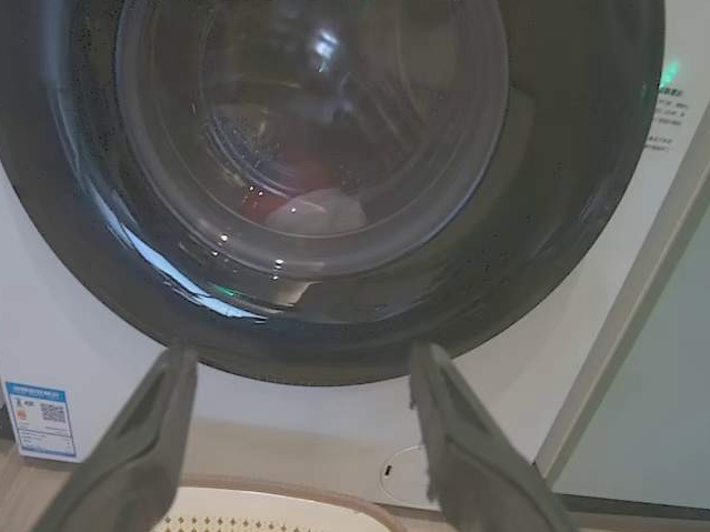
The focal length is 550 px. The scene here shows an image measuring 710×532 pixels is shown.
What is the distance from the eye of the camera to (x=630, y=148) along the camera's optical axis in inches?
15.61

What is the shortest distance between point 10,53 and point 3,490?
1.684 feet

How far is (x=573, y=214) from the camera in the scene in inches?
16.56

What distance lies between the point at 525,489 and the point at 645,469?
66.3 centimetres

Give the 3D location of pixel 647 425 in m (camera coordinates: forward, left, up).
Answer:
(0.585, -0.310, -0.171)

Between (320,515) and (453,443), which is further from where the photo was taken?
(320,515)

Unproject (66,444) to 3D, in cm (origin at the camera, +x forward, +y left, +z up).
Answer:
(60.4, 33.9, -21.1)

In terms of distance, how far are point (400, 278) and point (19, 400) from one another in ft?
1.471

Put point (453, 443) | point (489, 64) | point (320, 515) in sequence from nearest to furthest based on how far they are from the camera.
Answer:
1. point (453, 443)
2. point (489, 64)
3. point (320, 515)

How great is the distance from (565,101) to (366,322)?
0.743 ft

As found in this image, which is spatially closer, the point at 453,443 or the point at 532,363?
the point at 453,443

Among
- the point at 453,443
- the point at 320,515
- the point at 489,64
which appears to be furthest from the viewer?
the point at 320,515

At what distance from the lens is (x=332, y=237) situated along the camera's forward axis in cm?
48.1

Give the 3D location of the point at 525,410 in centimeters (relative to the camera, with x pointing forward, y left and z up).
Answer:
(56.7, -17.5, -15.1)

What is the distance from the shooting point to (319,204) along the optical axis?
47.5 cm

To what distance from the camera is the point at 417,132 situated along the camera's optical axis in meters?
0.438

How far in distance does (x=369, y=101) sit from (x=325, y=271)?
0.148 meters

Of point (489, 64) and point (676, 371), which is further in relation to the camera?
point (676, 371)

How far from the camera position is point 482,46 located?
0.395m

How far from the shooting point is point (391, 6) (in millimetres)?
398

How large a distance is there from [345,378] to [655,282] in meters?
0.291

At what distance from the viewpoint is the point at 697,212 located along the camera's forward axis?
1.529ft

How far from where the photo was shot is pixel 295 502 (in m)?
0.499
